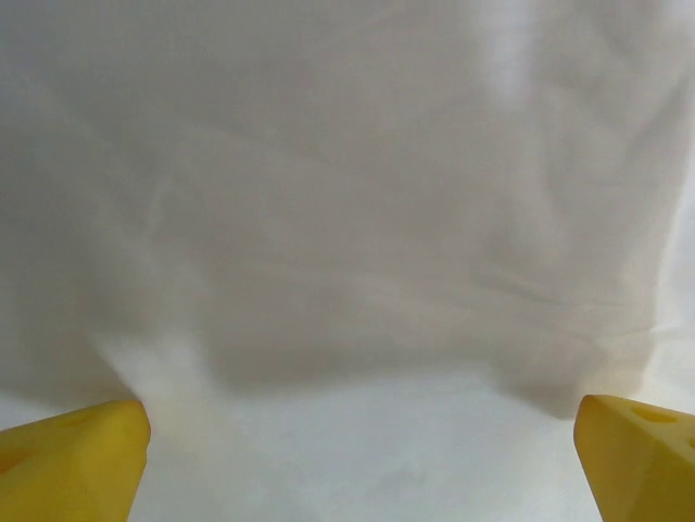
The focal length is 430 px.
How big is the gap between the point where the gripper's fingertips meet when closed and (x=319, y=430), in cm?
1.4

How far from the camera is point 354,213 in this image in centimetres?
9.1

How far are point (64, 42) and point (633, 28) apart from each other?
0.342 feet

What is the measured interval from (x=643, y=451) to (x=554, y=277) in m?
0.037

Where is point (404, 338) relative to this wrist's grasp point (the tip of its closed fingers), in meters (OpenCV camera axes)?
(0.010, -0.018, 0.003)

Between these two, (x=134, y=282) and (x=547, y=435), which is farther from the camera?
(x=547, y=435)

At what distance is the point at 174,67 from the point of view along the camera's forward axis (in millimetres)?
76

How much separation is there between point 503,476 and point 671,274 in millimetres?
65

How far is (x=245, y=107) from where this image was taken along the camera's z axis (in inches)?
3.21

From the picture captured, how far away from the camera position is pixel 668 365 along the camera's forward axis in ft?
0.336

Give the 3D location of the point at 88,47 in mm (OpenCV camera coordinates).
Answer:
(-45, -37, 72)

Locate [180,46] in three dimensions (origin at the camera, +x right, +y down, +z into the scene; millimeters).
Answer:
(-30, -38, 75)

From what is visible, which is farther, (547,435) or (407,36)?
(547,435)

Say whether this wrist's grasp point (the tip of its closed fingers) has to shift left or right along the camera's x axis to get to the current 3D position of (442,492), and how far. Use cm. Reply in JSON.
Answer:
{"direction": "right", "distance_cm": 2.2}

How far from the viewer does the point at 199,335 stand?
0.091 meters

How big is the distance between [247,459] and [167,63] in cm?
8.8

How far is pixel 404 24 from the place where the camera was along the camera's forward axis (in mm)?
79

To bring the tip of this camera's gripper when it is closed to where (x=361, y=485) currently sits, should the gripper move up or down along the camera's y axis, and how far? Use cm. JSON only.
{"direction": "down", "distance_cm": 2.1}

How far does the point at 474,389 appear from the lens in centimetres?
10.5

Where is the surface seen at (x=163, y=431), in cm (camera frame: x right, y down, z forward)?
(-4.3, 3.9, 9.7)

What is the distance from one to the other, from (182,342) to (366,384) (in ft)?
0.138

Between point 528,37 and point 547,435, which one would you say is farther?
point 547,435

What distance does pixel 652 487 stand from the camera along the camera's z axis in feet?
0.231

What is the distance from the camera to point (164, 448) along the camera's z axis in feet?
0.322

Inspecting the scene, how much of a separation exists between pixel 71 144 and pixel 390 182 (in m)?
0.062
